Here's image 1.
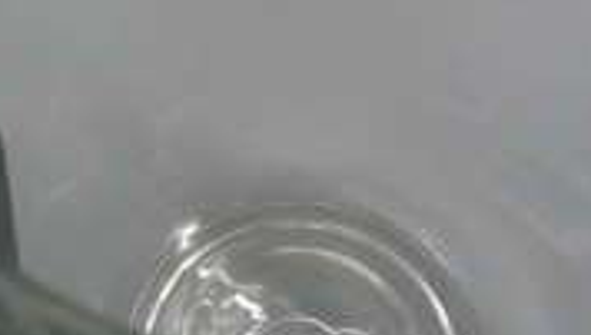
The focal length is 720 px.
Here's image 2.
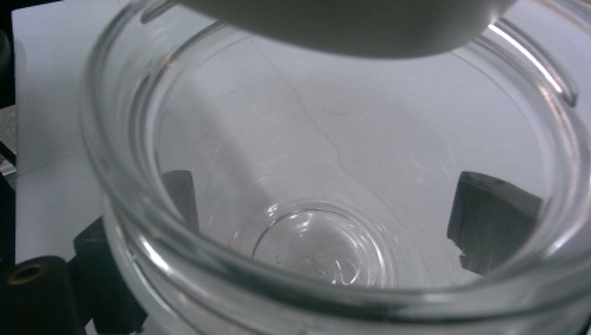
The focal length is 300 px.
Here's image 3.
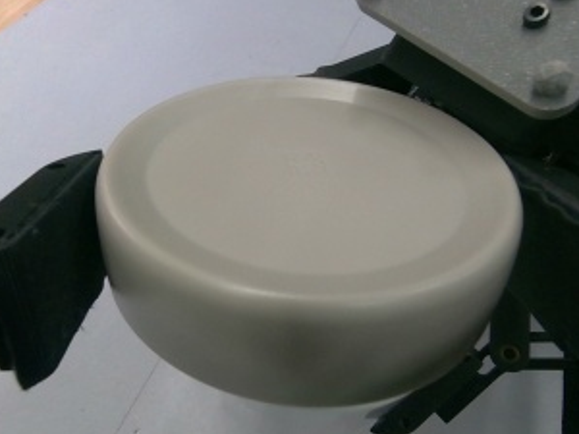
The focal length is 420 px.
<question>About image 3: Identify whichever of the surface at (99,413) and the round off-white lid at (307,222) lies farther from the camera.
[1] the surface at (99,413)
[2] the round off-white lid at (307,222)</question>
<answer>[1] the surface at (99,413)</answer>
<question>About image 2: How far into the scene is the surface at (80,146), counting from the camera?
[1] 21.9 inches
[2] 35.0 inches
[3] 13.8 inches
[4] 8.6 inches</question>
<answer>[4] 8.6 inches</answer>
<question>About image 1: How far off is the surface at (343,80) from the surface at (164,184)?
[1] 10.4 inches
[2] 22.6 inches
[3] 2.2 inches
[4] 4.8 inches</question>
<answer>[3] 2.2 inches</answer>
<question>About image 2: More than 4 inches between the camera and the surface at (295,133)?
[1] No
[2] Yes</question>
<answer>[2] Yes</answer>
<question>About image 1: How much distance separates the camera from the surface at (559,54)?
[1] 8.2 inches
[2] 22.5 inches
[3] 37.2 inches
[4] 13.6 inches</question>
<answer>[1] 8.2 inches</answer>
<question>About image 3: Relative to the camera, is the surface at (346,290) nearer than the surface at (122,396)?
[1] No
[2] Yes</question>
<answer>[2] Yes</answer>
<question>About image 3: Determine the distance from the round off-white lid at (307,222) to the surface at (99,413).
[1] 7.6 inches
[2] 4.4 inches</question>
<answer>[1] 7.6 inches</answer>
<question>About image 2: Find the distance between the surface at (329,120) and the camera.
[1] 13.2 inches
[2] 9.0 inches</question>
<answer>[2] 9.0 inches</answer>
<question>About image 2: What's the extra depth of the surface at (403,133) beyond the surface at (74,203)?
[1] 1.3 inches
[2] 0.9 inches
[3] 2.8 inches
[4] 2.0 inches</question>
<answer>[1] 1.3 inches</answer>
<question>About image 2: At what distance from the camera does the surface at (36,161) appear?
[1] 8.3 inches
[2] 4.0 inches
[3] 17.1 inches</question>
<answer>[1] 8.3 inches</answer>
